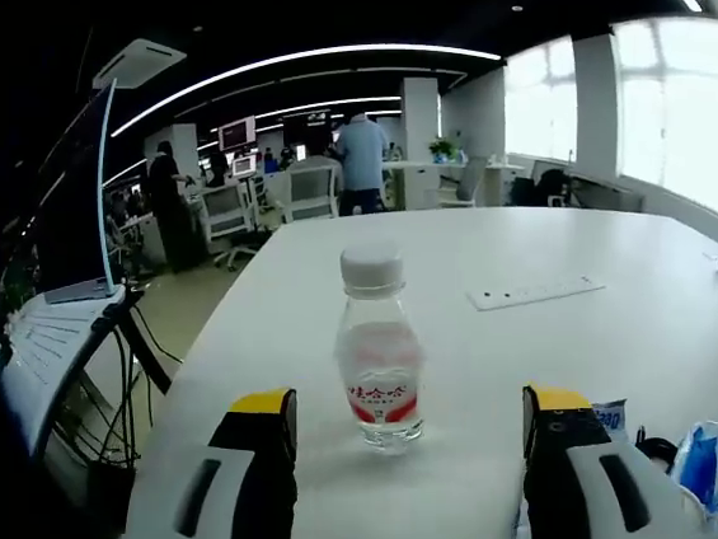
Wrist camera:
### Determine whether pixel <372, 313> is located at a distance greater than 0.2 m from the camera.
no

